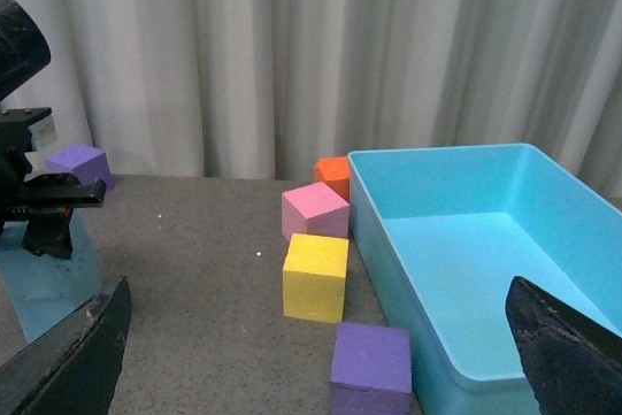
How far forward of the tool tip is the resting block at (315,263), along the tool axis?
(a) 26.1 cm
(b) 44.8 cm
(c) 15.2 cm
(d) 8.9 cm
a

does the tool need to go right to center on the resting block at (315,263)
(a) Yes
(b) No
a

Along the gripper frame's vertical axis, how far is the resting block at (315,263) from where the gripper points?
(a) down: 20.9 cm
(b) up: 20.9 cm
a

